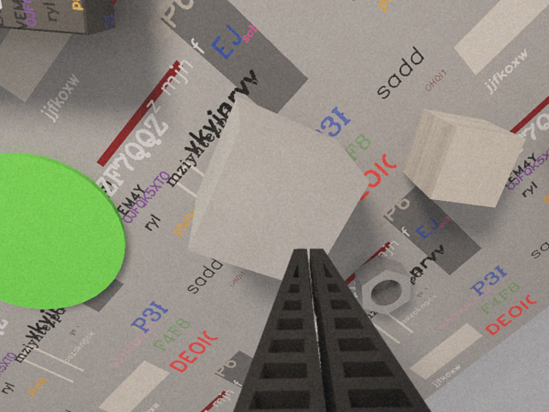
- depth to the cube at pixel (272, 192): 7.1 in
- depth reading for the nut at pixel (387, 293): 11.1 in
- the surface at (420, 373) or the coaster at pixel (29, 231) nearer camera: The coaster at pixel (29, 231)
- lens-to-surface at (226, 41) distance: 8.2 in
- depth reading for the surface at (289, 12): 8.1 in
- more distant of the surface at (443, 21) / the surface at (387, 324): The surface at (387, 324)
